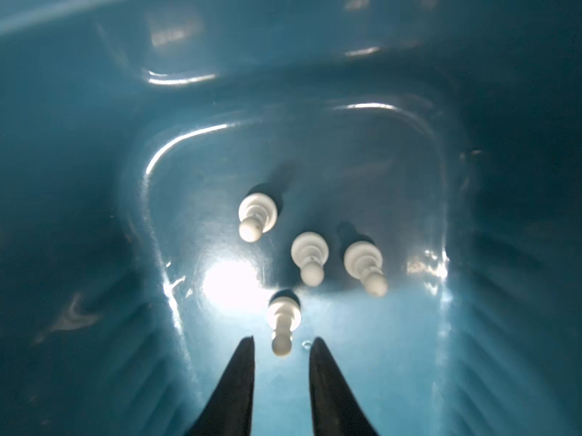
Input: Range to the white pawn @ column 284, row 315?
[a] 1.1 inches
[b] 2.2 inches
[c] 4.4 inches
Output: [c]
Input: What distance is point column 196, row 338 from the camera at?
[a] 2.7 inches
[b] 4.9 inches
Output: [b]
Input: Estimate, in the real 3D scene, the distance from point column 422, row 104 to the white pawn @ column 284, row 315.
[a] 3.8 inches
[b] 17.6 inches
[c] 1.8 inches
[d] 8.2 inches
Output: [a]
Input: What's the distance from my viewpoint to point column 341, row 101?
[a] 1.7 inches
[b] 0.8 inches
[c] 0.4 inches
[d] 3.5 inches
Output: [d]
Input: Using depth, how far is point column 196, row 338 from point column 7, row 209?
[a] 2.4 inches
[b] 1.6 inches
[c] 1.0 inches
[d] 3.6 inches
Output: [d]
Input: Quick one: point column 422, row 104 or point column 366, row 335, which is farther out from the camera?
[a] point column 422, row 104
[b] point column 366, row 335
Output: [b]
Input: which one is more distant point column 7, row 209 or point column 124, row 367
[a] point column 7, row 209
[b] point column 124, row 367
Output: [b]
